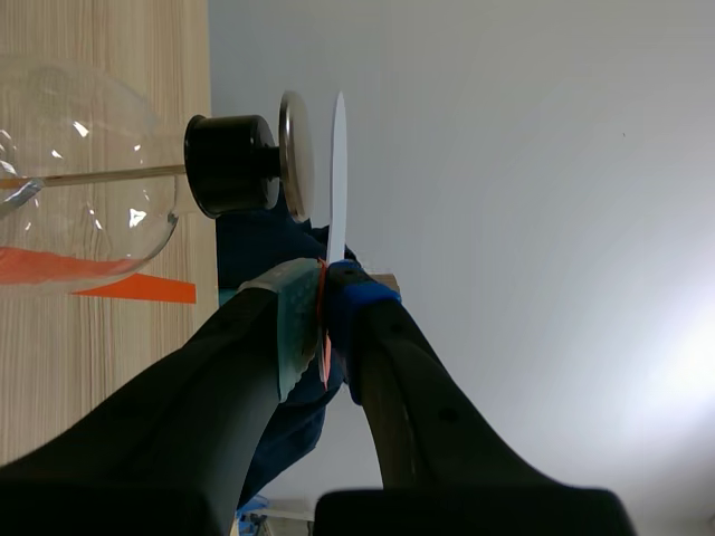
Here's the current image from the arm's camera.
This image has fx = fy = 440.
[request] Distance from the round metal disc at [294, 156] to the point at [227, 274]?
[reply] 42.2 cm.
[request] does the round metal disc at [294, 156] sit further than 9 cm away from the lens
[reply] Yes.
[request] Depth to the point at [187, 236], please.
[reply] 41.6 cm.
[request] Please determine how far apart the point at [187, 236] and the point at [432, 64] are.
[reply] 66.8 cm.
